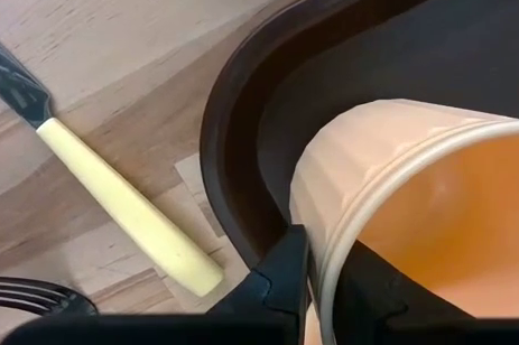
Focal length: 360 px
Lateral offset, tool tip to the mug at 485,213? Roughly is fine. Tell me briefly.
0.07 meters right, approximately.
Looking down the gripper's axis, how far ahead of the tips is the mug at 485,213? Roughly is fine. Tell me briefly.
0.03 meters along the approach axis.
